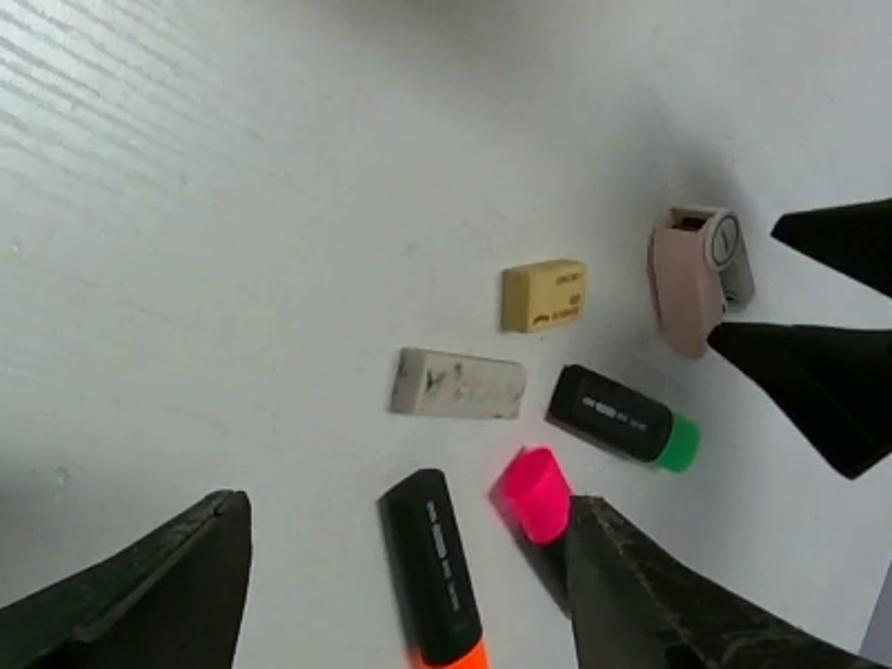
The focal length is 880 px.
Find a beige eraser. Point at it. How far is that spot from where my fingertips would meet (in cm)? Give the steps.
Where the fingertips would meet: at (405, 513), depth ≈ 14.9 cm
Beige eraser: at (546, 294), depth ≈ 31.1 cm
Ahead = object depth - fingertip depth = 31.1 - 14.9 = 16.2 cm
Right of the fingertips ≈ 4.4 cm
Down from the fingertips ≈ -6.0 cm
Total distance = √(ahead² + right² + down²) = √(16.2² + 4.4² + (-6.0)²) = 17.8 cm
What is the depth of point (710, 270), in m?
0.366
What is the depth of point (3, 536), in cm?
20.7
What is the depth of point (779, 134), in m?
0.432
